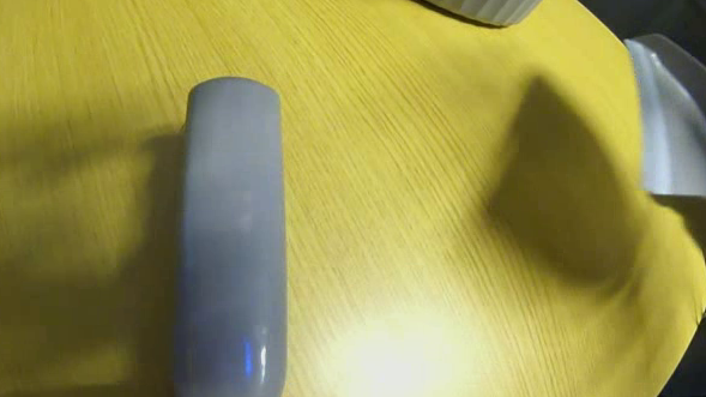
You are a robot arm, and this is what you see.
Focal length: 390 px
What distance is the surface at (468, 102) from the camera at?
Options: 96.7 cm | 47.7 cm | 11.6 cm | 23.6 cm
23.6 cm
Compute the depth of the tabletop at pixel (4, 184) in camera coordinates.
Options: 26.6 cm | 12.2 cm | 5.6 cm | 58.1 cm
12.2 cm
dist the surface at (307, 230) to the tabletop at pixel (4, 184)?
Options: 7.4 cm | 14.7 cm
14.7 cm
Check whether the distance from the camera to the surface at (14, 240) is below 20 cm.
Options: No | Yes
Yes
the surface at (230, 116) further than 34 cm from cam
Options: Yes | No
No
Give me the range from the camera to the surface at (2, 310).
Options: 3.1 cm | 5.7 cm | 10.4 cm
10.4 cm
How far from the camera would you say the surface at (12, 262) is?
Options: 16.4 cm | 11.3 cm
11.3 cm
